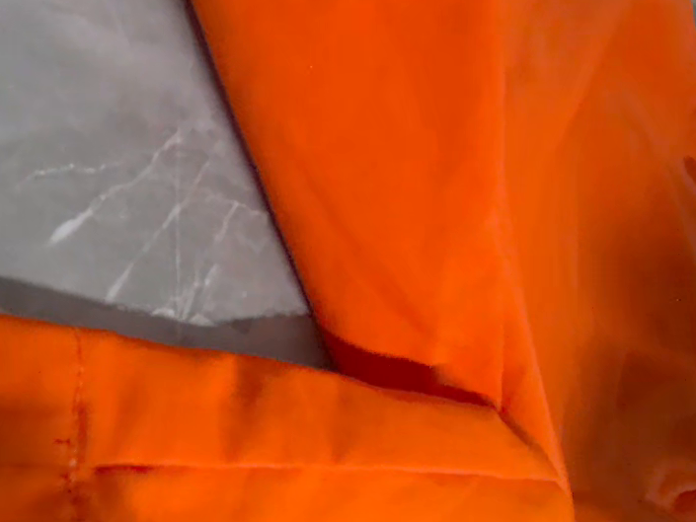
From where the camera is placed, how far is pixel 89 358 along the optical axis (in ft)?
0.34

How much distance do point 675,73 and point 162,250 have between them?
0.35 meters

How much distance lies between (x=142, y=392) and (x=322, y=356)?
0.235ft

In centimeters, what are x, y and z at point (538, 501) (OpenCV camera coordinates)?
(5.0, 6.6, 22.1)

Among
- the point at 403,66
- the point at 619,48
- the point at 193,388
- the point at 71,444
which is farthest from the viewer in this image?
the point at 619,48

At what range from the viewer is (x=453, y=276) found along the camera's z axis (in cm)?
16.4

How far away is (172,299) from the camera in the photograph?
13.5 centimetres

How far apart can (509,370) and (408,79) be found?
79 millimetres

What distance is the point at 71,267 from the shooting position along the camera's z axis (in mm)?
113

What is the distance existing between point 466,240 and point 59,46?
9.3 centimetres

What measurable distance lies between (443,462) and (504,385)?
30 millimetres

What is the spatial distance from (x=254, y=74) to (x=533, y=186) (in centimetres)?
16.7

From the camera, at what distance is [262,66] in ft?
0.46

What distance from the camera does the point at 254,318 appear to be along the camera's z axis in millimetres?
157

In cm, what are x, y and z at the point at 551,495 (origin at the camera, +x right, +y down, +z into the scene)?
(5.4, 6.5, 22.6)

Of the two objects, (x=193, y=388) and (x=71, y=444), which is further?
(x=193, y=388)

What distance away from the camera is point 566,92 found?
12.22 inches

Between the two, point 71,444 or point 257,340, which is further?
point 257,340

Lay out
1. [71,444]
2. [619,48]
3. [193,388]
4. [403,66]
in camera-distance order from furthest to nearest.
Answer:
1. [619,48]
2. [403,66]
3. [193,388]
4. [71,444]

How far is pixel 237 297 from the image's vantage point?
0.15 meters

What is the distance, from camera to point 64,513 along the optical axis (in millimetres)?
95

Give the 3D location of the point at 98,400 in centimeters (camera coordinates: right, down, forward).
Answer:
(-4.0, 2.2, 10.3)
